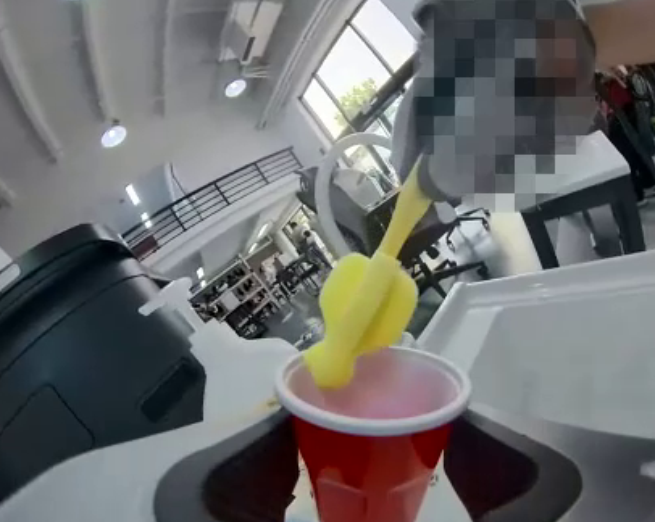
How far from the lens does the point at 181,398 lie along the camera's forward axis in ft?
1.187

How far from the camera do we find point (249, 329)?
182.09 inches

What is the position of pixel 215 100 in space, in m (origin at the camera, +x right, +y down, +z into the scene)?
(-2.705, -3.768, 5.132)

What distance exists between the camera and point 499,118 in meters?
0.076

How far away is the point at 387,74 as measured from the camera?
398.2 cm

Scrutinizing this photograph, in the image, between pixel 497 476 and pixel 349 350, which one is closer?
pixel 497 476

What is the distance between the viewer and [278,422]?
6.2 cm

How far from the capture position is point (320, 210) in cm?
25.8

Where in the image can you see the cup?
(371, 471)

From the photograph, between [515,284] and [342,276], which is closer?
[342,276]

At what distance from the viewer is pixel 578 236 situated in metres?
0.741

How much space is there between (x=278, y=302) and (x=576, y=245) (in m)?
5.183

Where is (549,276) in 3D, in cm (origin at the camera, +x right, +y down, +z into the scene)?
(35.1, 1.7, 29.3)

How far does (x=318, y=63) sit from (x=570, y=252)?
593.7cm

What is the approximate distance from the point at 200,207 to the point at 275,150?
2.377 meters

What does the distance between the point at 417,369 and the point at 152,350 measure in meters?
0.462

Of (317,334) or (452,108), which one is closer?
(452,108)

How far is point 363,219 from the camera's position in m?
1.388
